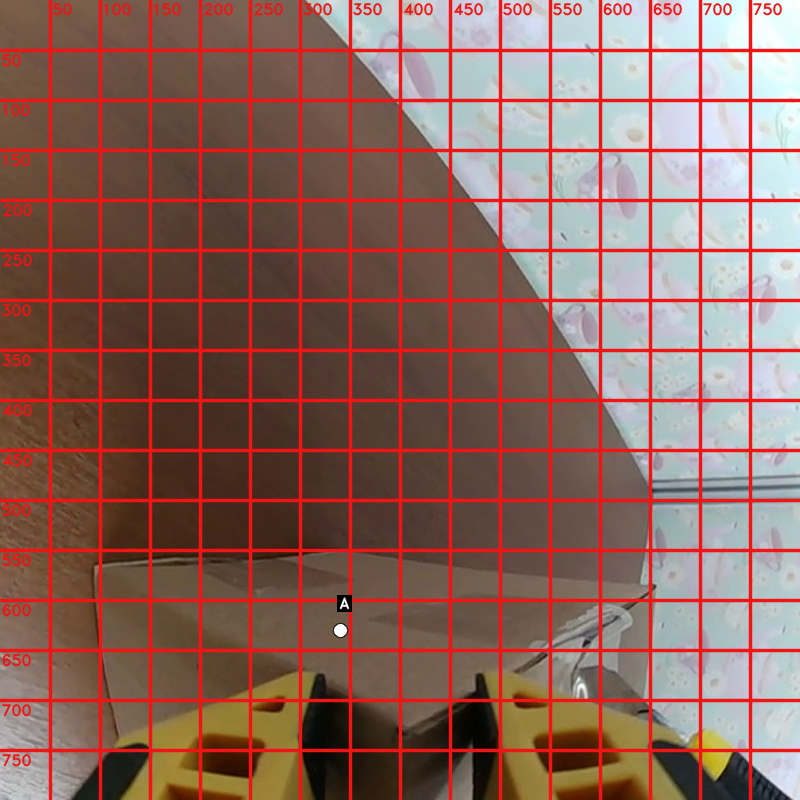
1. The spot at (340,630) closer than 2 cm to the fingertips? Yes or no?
No.
